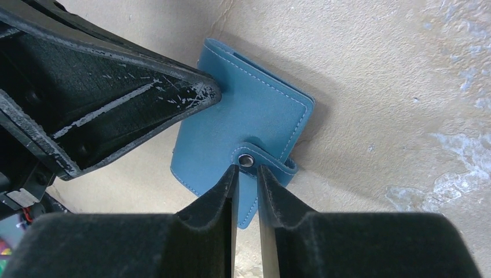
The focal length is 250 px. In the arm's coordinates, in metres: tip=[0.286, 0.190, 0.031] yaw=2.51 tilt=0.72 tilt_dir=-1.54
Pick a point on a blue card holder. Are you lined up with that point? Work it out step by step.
Blue card holder: at (255, 110)
Going straight down, the gripper lands at: (250, 166)
Error right in the image ≈ 0.002 m
Error up in the image ≈ 0.034 m
Image right, in the arm's axes = (cos(yaw), sin(yaw)) = (cos(2.51), sin(2.51)) = (-0.807, 0.590)
Image up, in the arm's axes = (-sin(yaw), cos(yaw)) = (-0.590, -0.807)
Move = error right × image right + error up × image up = 0.002 × (-0.807, 0.590) + 0.034 × (-0.590, -0.807) = (-0.022, -0.026) m
Target = tip + move = (0.286, 0.190) + (-0.022, -0.026) = (0.264, 0.164) m
Distance to move = √((-0.022)² + (-0.026)²) = 0.034 m
Lined up (within 0.02 m)? 0.034 ≥ 0.02, so no
